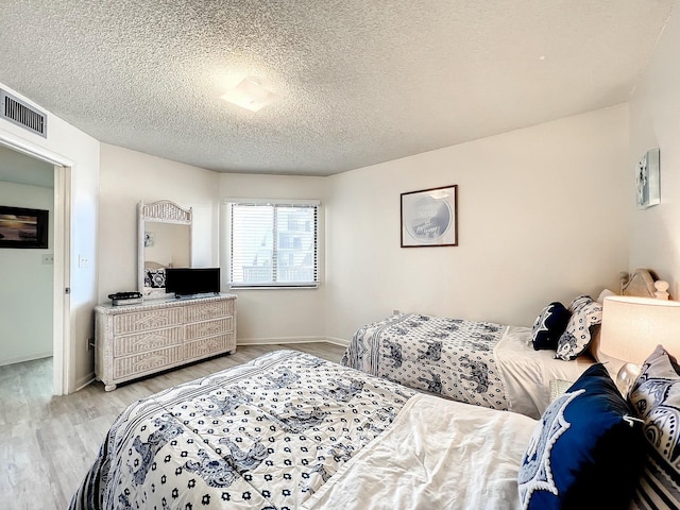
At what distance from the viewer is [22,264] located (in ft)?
11.9

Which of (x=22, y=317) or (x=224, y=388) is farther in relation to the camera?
(x=22, y=317)

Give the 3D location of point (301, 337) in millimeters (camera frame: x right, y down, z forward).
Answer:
(-570, 1211, 4375)

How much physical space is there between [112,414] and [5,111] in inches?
93.5

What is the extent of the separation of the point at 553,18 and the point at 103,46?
7.94 feet

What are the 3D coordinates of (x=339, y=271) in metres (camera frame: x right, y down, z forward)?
(-0.01, 0.24, 4.29)

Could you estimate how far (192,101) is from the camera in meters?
2.29

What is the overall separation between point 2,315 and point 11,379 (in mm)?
945

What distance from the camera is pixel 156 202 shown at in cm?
351

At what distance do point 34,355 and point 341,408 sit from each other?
450 cm

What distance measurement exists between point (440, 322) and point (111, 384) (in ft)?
10.6

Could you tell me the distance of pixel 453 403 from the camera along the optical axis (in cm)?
141

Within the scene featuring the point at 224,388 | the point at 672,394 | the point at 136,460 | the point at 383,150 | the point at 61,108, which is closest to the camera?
the point at 672,394

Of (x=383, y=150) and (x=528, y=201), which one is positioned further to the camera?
(x=383, y=150)

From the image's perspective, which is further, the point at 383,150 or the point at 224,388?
the point at 383,150

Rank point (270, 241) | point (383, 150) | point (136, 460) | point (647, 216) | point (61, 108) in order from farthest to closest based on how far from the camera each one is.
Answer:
point (270, 241) → point (383, 150) → point (61, 108) → point (647, 216) → point (136, 460)

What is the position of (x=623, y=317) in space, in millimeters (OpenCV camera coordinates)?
(1256, 276, 1319)

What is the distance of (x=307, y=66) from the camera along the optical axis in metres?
1.86

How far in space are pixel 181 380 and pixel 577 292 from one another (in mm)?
3872

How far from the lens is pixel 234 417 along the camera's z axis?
48.3 inches

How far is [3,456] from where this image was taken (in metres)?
1.87

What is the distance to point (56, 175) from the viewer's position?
108 inches

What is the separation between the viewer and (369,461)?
988mm
